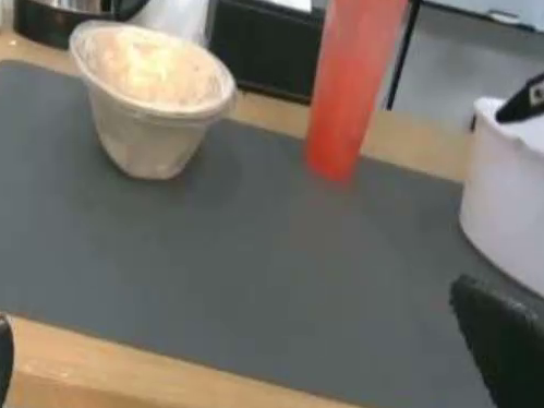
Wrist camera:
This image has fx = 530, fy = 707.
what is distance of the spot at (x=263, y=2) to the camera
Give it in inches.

31.1

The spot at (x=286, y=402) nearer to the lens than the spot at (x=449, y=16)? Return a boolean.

true

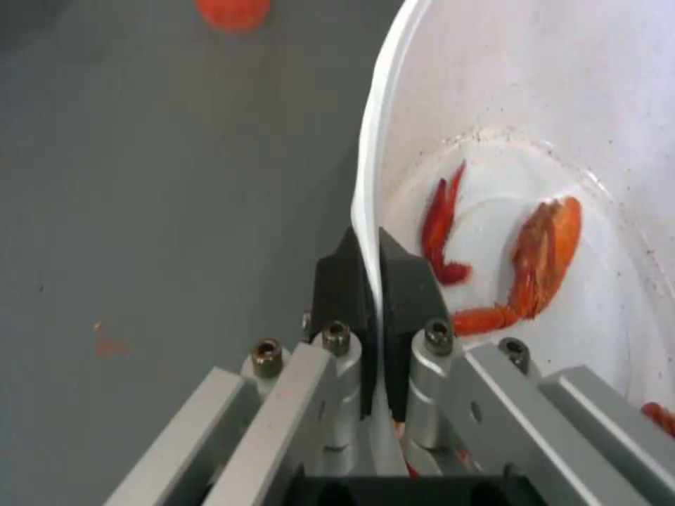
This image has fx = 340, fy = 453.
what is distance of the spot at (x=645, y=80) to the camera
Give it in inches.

6.7

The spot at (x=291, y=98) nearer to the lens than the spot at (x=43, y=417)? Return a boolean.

false

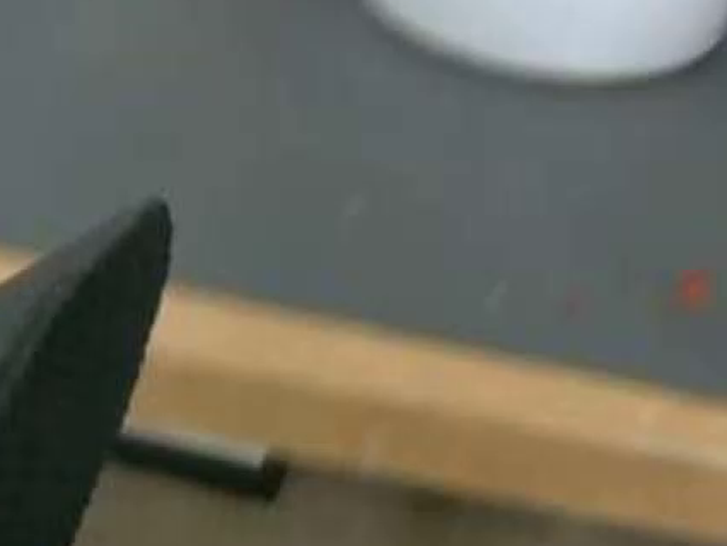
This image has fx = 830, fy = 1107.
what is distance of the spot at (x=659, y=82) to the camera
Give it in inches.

13.8

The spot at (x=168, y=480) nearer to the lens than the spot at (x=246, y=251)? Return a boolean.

false

